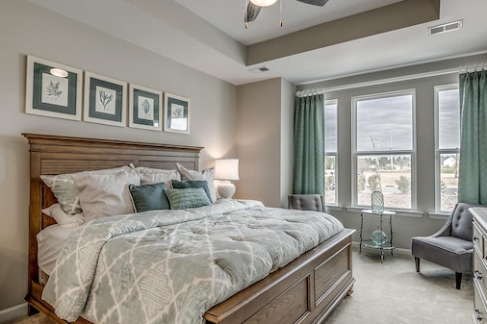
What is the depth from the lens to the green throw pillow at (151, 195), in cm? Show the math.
Edge pixels: (129, 191), (167, 187)
Physical size across the line of sight ≈ 35.3 cm
Size in the image = √((167 − 129)² + (191 − 187)²) = 38 px
Focal length ≈ 290 px
Distance from the camera = focal length × physical size ÷ size in the image = 290 × 35.3 ÷ 38 = 269.4 cm
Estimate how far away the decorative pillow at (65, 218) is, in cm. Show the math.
Edge pixels: (43, 209), (82, 224)
Physical size across the line of sight ≈ 35.2 cm
Size in the image = √((82 − 43)² + (224 − 209)²) = 42 px
Distance from the camera = focal length × physical size ÷ size in the image = 290 × 35.2 ÷ 42 = 243.0 cm
